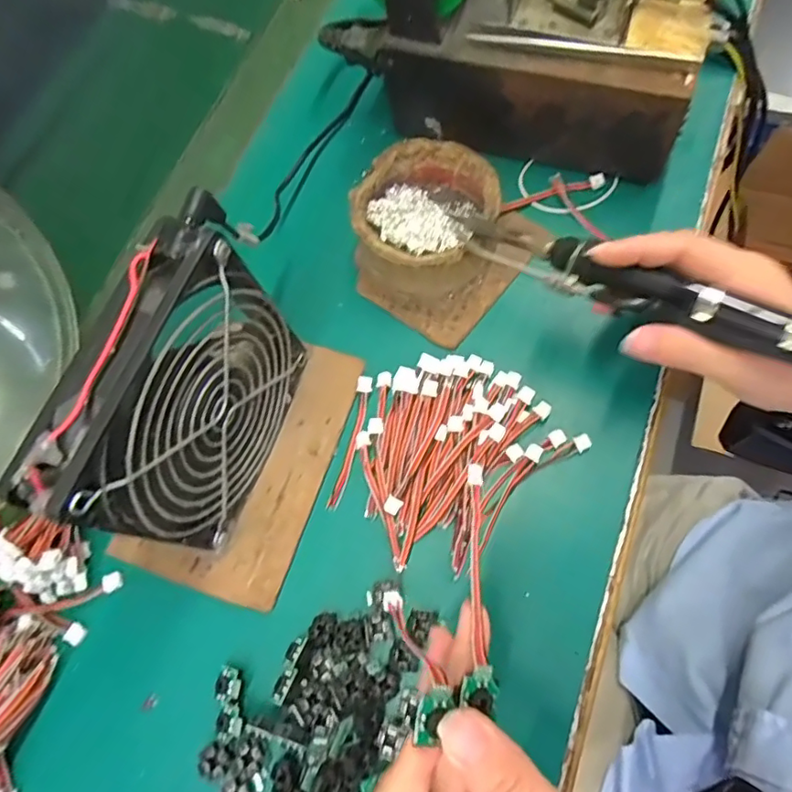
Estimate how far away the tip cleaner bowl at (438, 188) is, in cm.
32.8
